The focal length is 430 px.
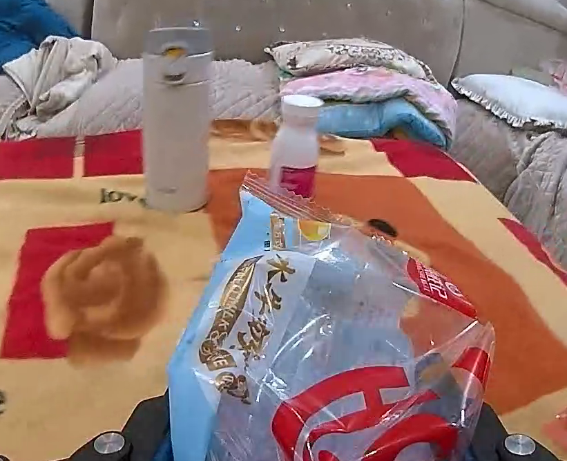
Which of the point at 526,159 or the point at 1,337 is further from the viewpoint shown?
the point at 526,159

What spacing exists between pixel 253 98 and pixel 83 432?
0.983 meters

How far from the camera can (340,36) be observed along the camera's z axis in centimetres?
147.4

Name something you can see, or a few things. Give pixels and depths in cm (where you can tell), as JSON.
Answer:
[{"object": "crinkled blue-and-clear snack wrapper", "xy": [320, 361]}, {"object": "pink label", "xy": [297, 182]}, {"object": "tall beige flask", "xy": [175, 119], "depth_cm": 35.5}]

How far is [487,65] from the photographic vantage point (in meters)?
1.656

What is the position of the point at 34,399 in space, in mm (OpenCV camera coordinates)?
(-156, 100, 216)

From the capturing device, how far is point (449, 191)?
514mm

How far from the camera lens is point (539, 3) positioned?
1.556 metres

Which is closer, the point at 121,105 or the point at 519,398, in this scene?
the point at 519,398

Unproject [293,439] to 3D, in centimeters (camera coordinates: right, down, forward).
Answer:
(0.1, 4.1, 7.7)

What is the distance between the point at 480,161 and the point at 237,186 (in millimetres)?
969

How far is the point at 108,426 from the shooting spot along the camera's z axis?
21.2cm

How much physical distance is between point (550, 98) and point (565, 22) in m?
0.669

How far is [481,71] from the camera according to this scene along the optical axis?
1.678 meters

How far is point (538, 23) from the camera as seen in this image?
5.232 ft

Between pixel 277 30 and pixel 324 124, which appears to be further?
pixel 277 30

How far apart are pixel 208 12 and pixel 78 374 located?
1.454 m

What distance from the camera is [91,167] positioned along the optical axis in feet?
1.504
